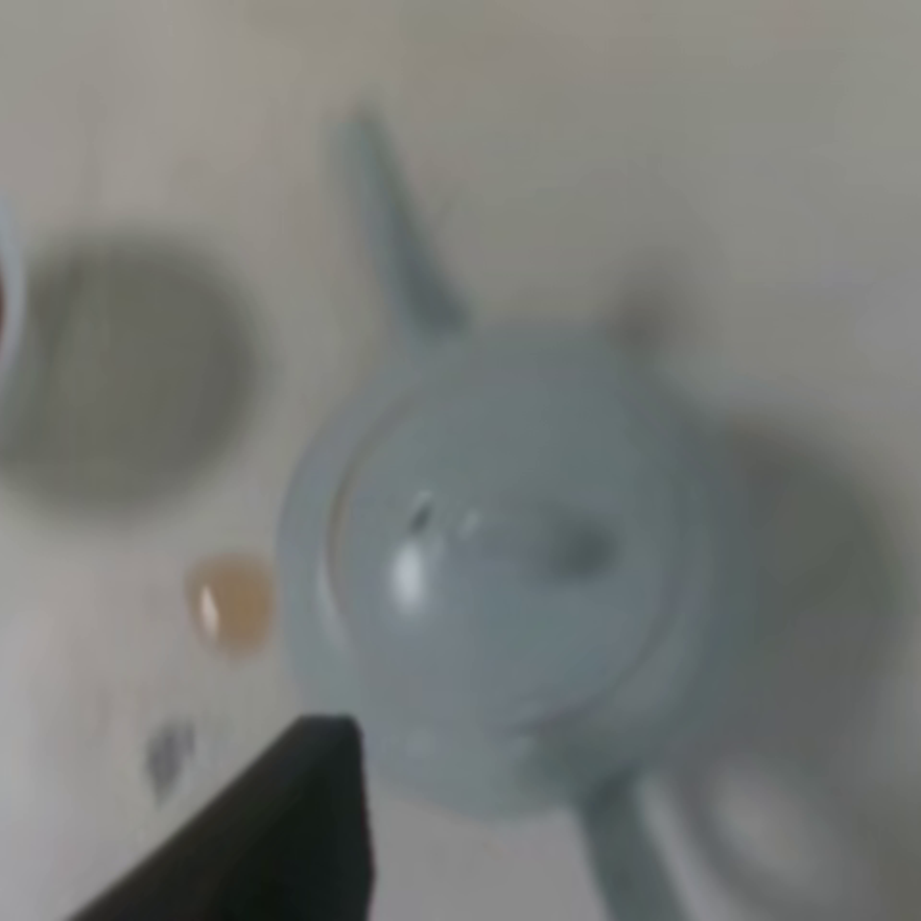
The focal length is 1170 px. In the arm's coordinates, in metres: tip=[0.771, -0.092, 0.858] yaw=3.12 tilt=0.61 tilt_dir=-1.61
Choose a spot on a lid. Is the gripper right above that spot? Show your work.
Lid: at (515, 507)
Spot straight below the gripper: (597, 739)
Offset right in the picture ~ -0.016 m
Offset up in the picture ~ 0.044 m
Picture right, in the arm's axes = (cos(yaw), sin(yaw)) = (cos(3.12), sin(3.12)) = (-1.000, 0.022)
Picture up, in the arm's axes = (-sin(yaw), cos(yaw)) = (-0.022, -1.000)
Move = offset right * picture right + offset up * picture up = -0.016 * (-1.000, 0.022) + 0.044 * (-0.022, -1.000) = (0.015, -0.044) m
Target = tip + move = (0.771, -0.092) + (0.015, -0.044) = (0.786, -0.136) m
Length of the move = sqrt(0.015**2 + (-0.044)**2) = 0.046 m
Lined up (within 0.02 m)? 0.046 >= 0.02, so no
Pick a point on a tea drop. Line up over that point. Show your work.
Tea drop: at (229, 590)
Spot straight below the gripper: (597, 739)
Offset right in the picture ~ -0.070 m
Offset up in the picture ~ 0.029 m
Picture right, in the arm's axes = (cos(yaw), sin(yaw)) = (cos(3.12), sin(3.12)) = (-1.000, 0.022)
Picture up, in the arm's axes = (-sin(yaw), cos(yaw)) = (-0.022, -1.000)
Move = offset right * picture right + offset up * picture up = -0.070 * (-1.000, 0.022) + 0.029 * (-0.022, -1.000) = (0.069, -0.031) m
Target = tip + move = (0.771, -0.092) + (0.069, -0.031) = (0.840, -0.123) m
Length of the move = sqrt(0.069**2 + (-0.031)**2) = 0.076 m
Lined up before moving (within 0.02 m)? 0.076 >= 0.02, so no
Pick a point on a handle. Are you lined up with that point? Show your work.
Handle: at (428, 307)
Spot straight below the gripper: (597, 739)
Offset right in the picture ~ -0.034 m
Offset up in the picture ~ 0.084 m
Picture right, in the arm's axes = (cos(yaw), sin(yaw)) = (cos(3.12), sin(3.12)) = (-1.000, 0.022)
Picture up, in the arm's axes = (-sin(yaw), cos(yaw)) = (-0.022, -1.000)
Move = offset right * picture right + offset up * picture up = -0.034 * (-1.000, 0.022) + 0.084 * (-0.022, -1.000) = (0.032, -0.085) m
Target = tip + move = (0.771, -0.092) + (0.032, -0.085) = (0.803, -0.177) m
Length of the move = sqrt(0.032**2 + (-0.085)**2) = 0.091 m
Lined up (within 0.02 m)? 0.091 >= 0.02, so no
